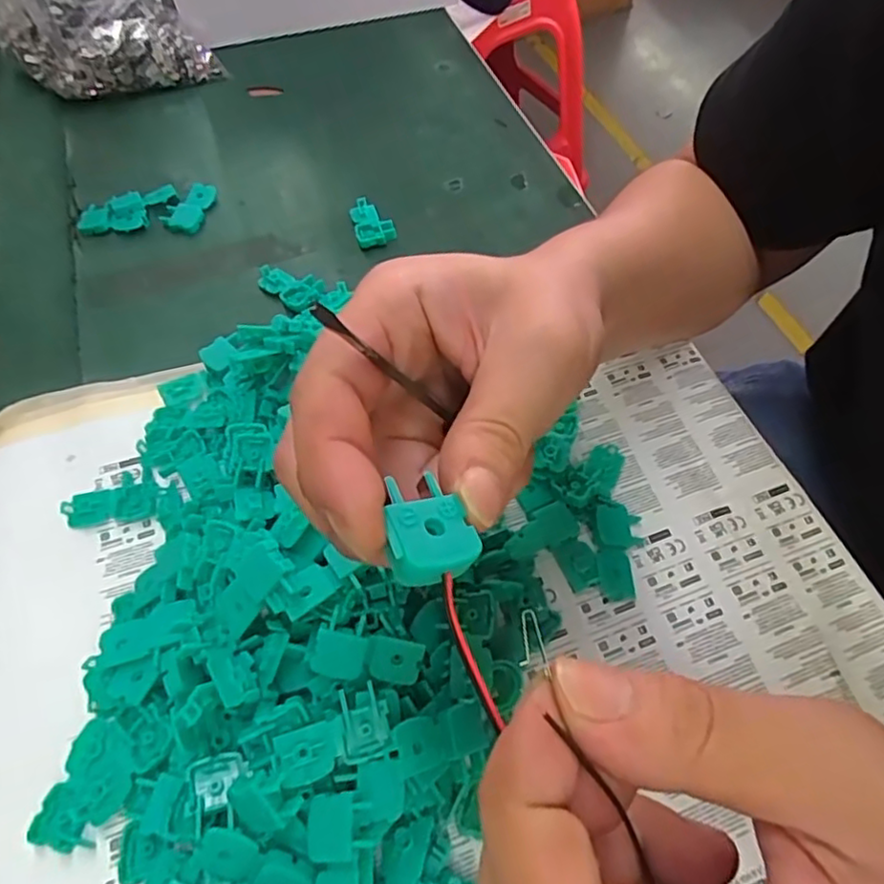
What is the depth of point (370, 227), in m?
0.441
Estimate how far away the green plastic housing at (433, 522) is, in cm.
15.0
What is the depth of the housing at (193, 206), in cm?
45.3
